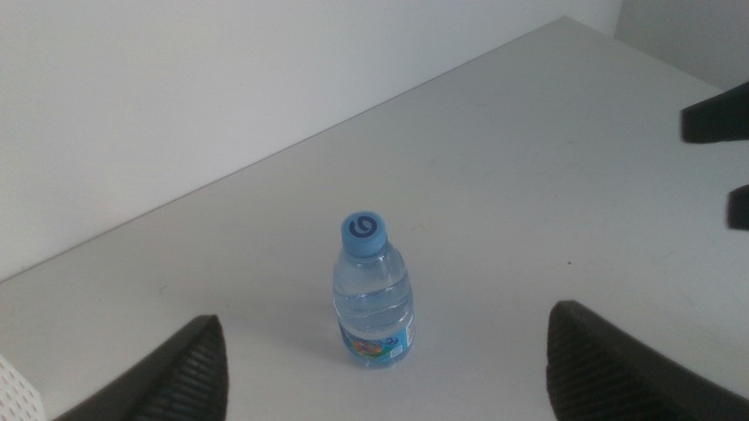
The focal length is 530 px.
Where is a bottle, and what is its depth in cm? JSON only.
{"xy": [372, 296], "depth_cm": 39.4}
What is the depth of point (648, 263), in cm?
52.2
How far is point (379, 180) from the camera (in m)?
0.646
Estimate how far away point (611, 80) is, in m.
0.737
